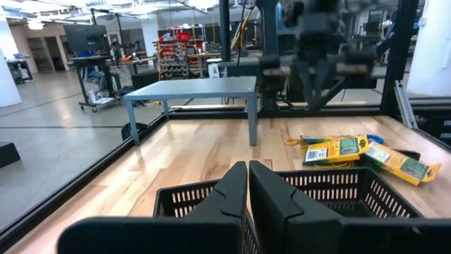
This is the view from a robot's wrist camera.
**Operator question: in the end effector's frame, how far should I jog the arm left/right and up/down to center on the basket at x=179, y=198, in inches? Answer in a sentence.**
In the end effector's frame, pointing the fingers straight at the basket at x=179, y=198 calls for a shift of 3.1 inches to the left and 5.7 inches down.

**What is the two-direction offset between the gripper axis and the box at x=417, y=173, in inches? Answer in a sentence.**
To center the box at x=417, y=173 on the tool axis, the gripper moves 12.1 inches to the right and 5.6 inches down.

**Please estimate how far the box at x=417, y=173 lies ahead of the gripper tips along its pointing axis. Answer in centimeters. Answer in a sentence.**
Only counting the approach direction, the box at x=417, y=173 is forward of the fingertip plane by 23.5 centimeters.

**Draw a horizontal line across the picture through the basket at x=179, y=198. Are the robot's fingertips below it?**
No.

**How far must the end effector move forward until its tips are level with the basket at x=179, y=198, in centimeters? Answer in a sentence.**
The forward offset of the basket at x=179, y=198 from the gripper's fingertips along the approach axis is 17.0 centimeters.

